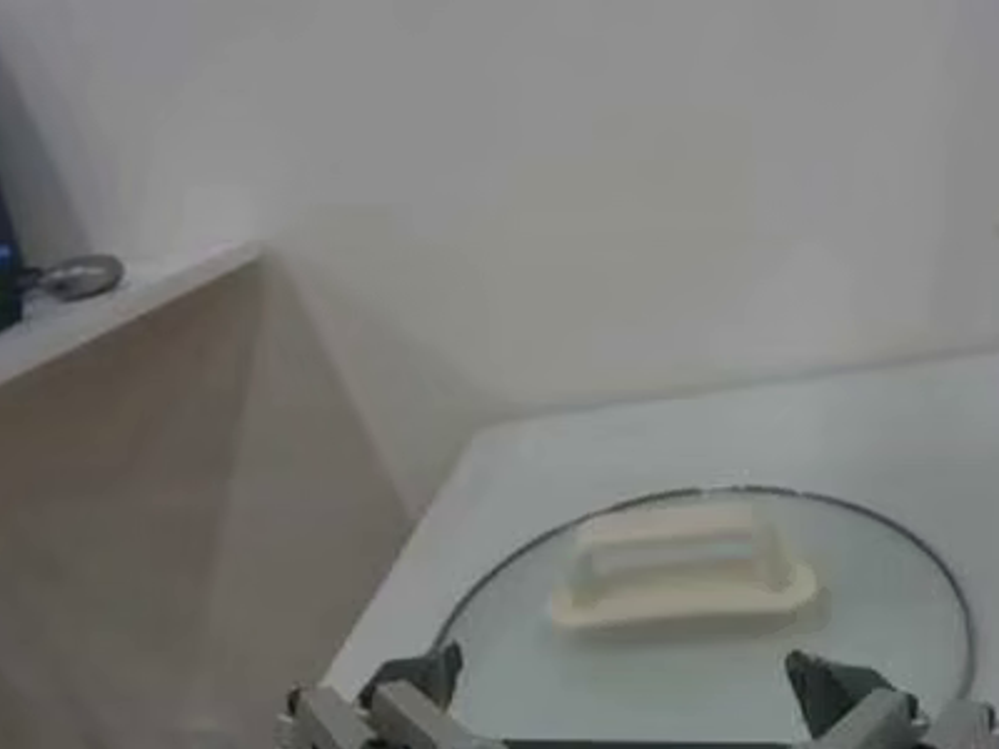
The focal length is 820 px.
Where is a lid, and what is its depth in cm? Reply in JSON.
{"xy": [660, 680], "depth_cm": 41.0}
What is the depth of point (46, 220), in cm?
77.0
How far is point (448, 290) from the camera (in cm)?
73.3
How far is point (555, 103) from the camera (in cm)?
64.9
